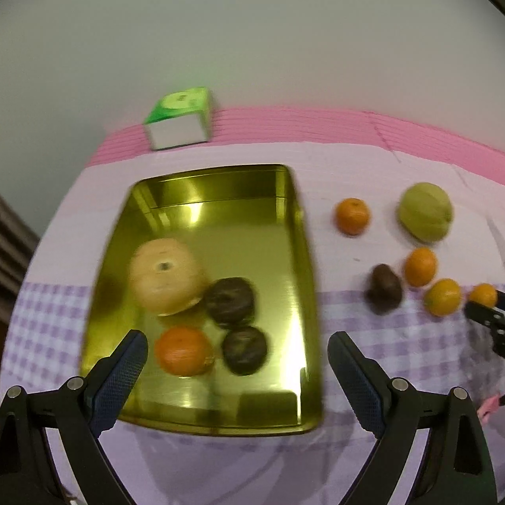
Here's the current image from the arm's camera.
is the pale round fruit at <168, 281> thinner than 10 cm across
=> Yes
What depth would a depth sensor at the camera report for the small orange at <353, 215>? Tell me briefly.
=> Roughly 21.6 cm from the viewpoint.
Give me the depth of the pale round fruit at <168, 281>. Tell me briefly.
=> About 17.8 cm from the camera.
